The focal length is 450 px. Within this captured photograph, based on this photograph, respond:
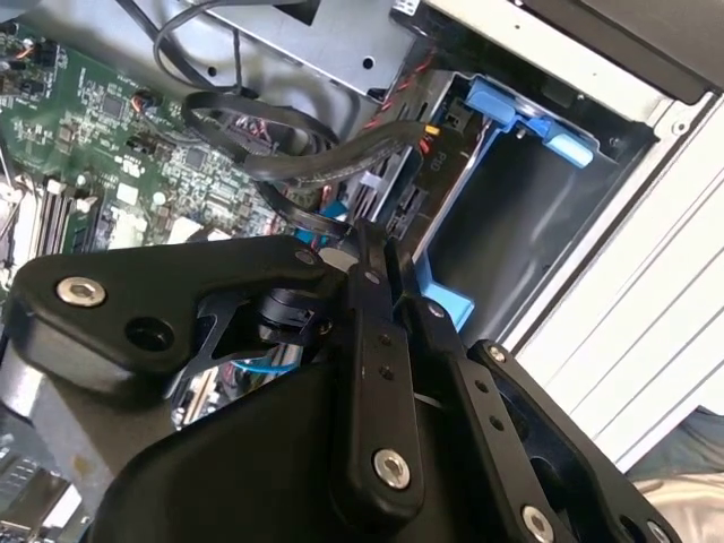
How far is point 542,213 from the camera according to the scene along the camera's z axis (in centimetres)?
19.9

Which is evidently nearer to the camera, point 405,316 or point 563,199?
point 405,316

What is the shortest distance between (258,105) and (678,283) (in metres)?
0.335

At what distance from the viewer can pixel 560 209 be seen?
0.186m

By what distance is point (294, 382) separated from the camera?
83 mm

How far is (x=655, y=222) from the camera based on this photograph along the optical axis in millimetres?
324

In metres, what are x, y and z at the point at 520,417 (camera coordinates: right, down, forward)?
(0.038, 0.035, 0.105)

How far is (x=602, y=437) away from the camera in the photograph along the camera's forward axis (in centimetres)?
41.7

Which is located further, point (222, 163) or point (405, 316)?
point (222, 163)

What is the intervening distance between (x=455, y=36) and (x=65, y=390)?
0.146 m

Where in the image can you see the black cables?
(283,153)

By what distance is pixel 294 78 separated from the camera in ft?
0.934

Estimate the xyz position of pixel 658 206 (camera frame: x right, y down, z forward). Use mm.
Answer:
(214, -45, 319)

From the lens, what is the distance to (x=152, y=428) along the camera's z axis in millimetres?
67

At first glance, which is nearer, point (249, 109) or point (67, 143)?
point (249, 109)

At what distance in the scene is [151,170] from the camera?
0.304 metres

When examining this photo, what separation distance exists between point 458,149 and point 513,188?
0.298 feet

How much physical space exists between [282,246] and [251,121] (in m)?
0.197
